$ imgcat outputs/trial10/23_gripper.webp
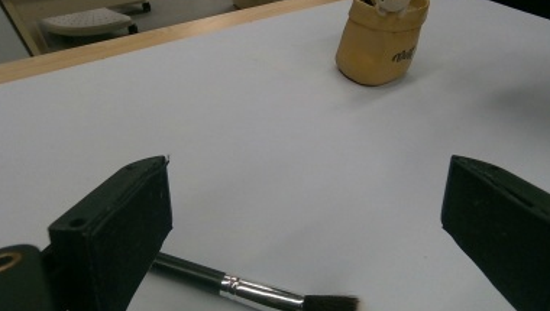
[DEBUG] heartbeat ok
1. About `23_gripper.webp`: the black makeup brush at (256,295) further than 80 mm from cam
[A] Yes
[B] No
[A]
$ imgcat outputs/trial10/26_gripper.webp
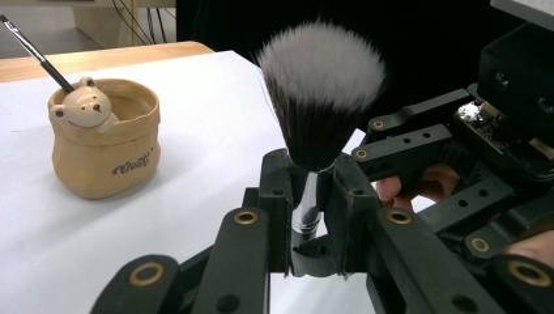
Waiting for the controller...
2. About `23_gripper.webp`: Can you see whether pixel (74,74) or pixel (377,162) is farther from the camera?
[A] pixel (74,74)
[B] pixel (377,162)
[A]
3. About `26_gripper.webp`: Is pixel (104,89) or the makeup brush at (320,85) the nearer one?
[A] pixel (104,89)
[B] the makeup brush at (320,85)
[B]
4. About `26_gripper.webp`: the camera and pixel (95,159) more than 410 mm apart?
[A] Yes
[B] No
[B]
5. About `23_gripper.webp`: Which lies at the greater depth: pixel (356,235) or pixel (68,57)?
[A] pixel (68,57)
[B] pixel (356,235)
[A]
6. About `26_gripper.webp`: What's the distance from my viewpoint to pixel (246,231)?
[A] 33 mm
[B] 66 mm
[B]
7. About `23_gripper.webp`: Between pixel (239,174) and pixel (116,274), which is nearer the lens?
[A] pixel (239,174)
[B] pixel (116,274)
[B]
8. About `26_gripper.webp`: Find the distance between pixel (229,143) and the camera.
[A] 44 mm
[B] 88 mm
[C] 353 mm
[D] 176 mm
[C]
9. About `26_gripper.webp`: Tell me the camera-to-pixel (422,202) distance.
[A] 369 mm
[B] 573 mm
[A]
